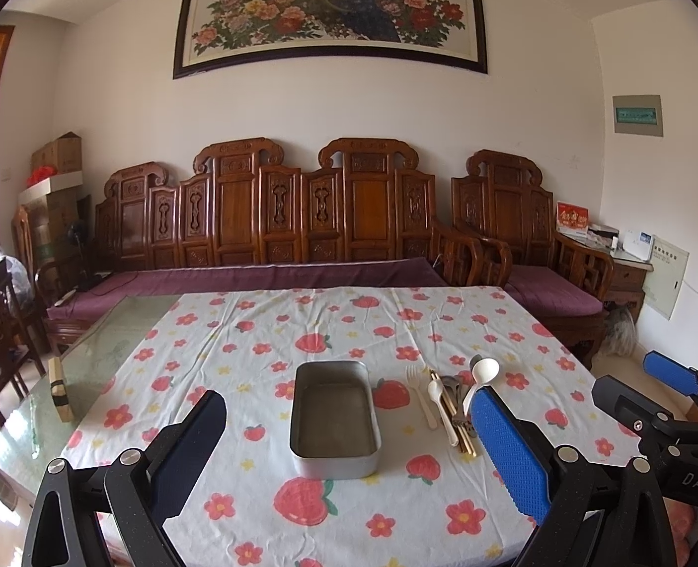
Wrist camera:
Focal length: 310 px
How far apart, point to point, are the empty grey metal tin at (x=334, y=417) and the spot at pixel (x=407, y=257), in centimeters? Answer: 123.4 centimeters
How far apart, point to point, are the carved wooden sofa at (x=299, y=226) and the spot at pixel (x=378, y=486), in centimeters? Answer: 135.1 centimeters
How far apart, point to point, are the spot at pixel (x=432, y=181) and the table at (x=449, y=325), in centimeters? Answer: 103.5 centimeters
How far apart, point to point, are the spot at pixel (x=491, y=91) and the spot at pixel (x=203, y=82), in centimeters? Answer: 163.7 centimeters
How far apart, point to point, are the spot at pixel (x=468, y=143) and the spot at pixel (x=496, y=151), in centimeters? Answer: 17.1 centimeters
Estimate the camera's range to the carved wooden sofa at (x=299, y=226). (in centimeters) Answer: 153.7 centimeters
